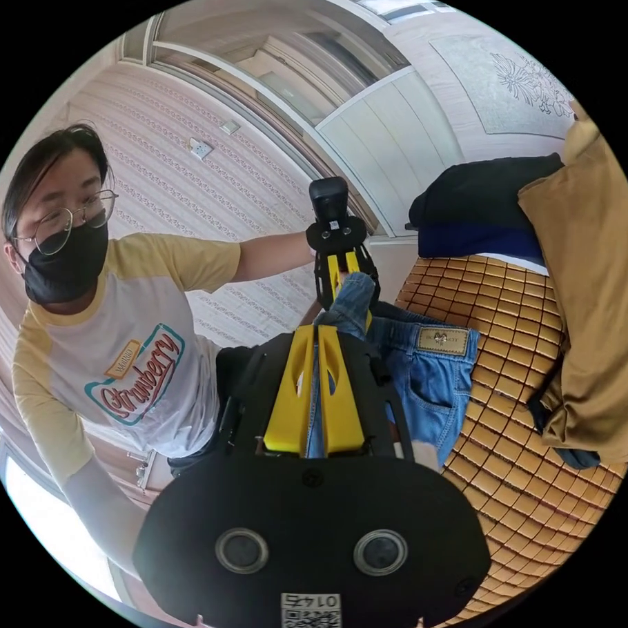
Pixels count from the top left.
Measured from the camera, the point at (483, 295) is 26 cm away.
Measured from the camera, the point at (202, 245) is 36 cm away.
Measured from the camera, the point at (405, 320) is 34 cm away.
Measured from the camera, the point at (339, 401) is 7 cm away.
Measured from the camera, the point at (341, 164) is 112 cm away.
